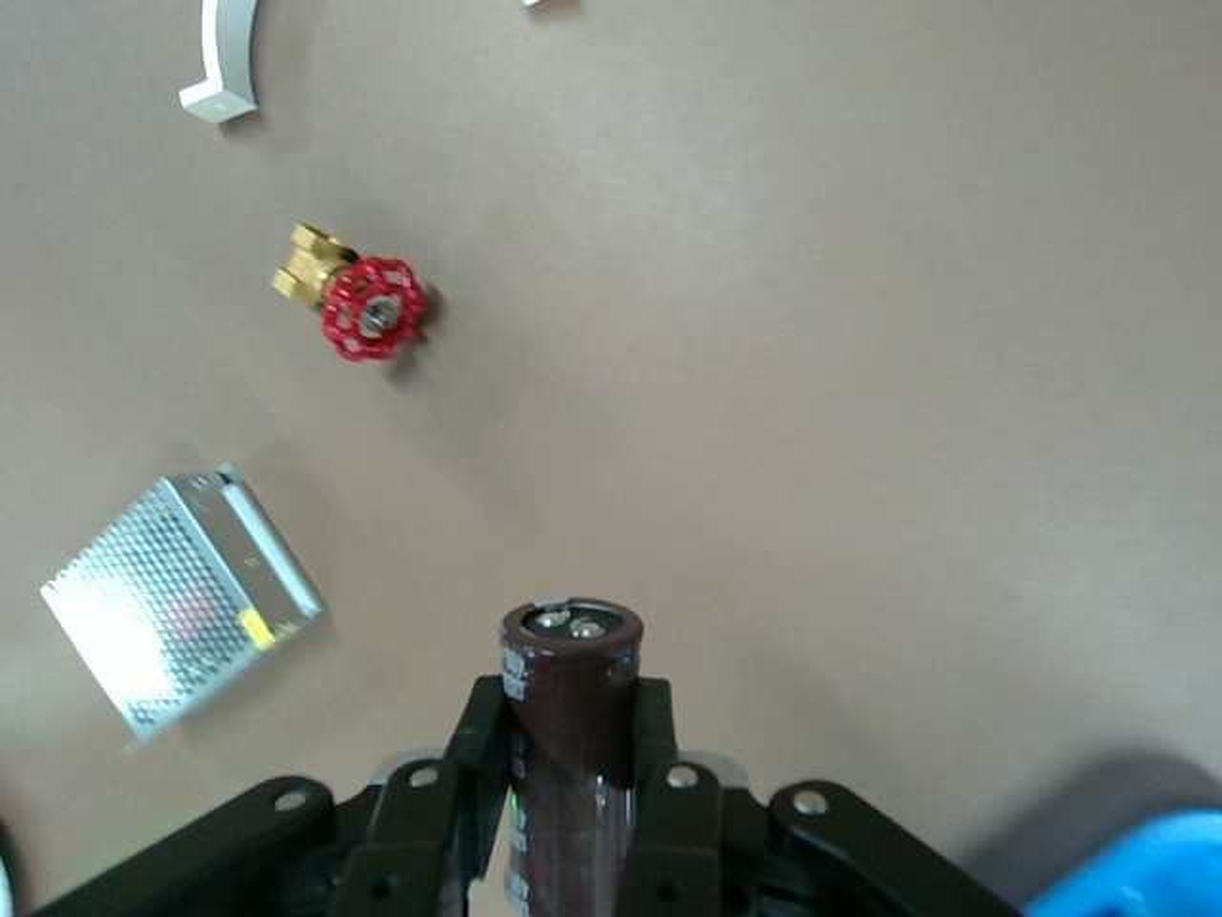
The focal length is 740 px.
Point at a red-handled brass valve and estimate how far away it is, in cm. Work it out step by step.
Pixel: (371, 300)
Edge pixels: (275, 273), (418, 326)
Apparent size = sqrt((418 - 275)^2 + (326 - 273)^2) = 153 px
Physical size ≈ 7.4 cm
Distance = focal length * physical size / apparent size = 740 * 7.4 / 153 = 35.8 cm
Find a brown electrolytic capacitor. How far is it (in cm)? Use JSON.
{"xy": [569, 650], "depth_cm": 14.3}
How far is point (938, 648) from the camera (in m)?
0.324
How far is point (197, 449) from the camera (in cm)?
40.6
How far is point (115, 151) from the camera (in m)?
0.398
